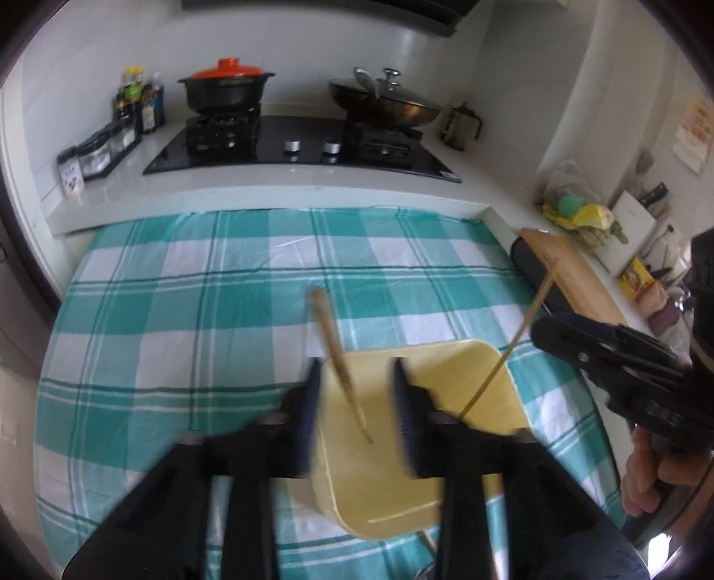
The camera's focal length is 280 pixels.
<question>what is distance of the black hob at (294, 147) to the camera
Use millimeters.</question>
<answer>Around 519mm.</answer>
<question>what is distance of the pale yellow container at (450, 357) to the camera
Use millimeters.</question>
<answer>Around 219mm.</answer>
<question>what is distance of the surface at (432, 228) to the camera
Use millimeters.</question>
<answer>Around 545mm.</answer>
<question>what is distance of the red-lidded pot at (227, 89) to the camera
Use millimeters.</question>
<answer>Around 444mm.</answer>
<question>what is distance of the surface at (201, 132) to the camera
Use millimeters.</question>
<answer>Around 504mm.</answer>
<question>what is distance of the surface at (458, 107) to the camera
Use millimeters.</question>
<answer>Around 793mm.</answer>
